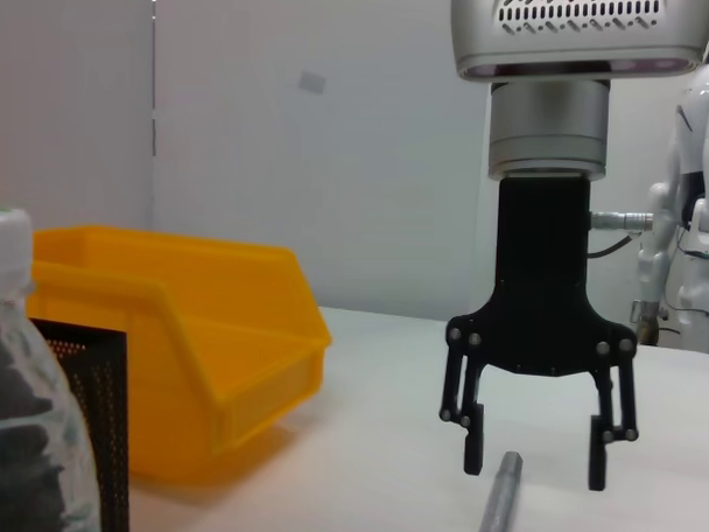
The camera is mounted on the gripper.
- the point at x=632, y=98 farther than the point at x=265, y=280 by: 1758 mm
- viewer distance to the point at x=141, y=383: 385 mm
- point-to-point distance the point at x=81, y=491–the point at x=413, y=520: 234 mm
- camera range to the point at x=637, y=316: 2238 mm
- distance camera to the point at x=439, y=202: 814 mm
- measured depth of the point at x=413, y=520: 374 mm
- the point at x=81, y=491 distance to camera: 177 mm
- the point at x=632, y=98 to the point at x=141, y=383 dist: 2184 mm
